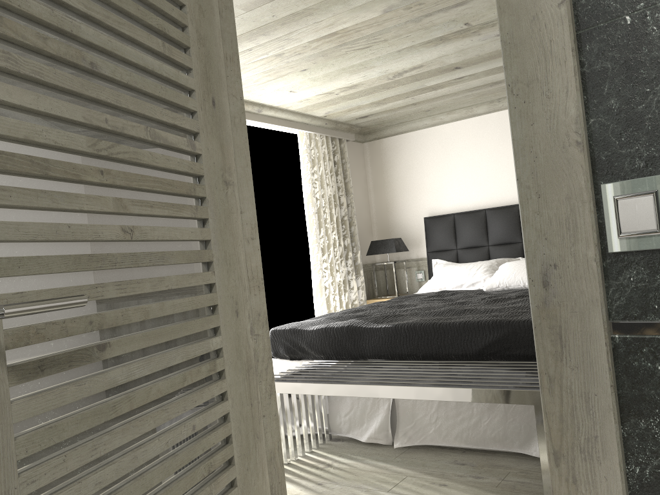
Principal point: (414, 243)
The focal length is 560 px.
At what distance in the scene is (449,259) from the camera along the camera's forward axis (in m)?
6.54

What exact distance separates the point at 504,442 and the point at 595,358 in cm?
240

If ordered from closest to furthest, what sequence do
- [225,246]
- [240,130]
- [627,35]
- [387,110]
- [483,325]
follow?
[627,35] < [225,246] < [240,130] < [483,325] < [387,110]

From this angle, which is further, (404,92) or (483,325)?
(404,92)

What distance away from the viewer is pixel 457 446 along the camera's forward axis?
11.2 feet

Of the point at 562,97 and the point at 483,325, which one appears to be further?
the point at 483,325

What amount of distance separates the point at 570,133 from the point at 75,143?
1.04 meters

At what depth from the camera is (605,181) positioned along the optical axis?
1.05m

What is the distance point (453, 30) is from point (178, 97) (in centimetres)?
284

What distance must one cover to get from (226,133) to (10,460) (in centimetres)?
117

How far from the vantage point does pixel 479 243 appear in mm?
6364

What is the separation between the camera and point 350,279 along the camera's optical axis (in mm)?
6547

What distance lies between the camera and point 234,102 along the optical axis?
1.97m

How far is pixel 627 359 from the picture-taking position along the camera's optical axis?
1.04m

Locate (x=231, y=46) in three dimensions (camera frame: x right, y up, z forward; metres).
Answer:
(-0.65, 0.69, 1.98)

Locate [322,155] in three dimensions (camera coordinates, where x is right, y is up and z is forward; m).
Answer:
(-1.03, 0.98, 6.33)

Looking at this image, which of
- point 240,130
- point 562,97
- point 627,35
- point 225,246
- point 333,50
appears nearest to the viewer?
point 627,35

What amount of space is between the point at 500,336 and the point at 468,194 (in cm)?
344

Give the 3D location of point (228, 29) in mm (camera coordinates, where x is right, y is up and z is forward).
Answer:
(-654, 754, 1984)

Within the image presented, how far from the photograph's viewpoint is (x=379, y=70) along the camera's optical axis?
4.76m

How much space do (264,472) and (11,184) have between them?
1.22 metres

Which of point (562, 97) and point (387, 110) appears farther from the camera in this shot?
point (387, 110)

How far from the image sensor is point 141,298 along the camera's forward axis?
4.60 feet
